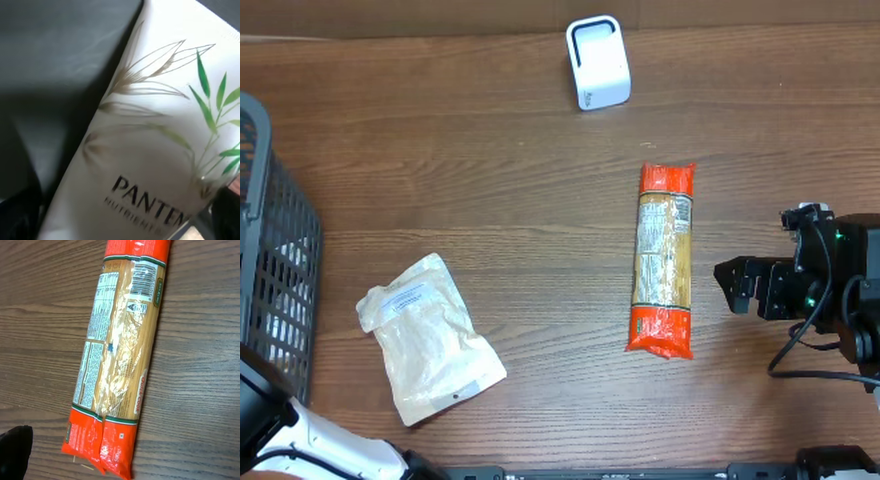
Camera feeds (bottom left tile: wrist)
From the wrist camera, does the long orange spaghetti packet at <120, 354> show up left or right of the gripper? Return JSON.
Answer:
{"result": "left"}
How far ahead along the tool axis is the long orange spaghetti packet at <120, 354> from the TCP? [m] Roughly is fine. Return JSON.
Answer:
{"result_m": 0.15}
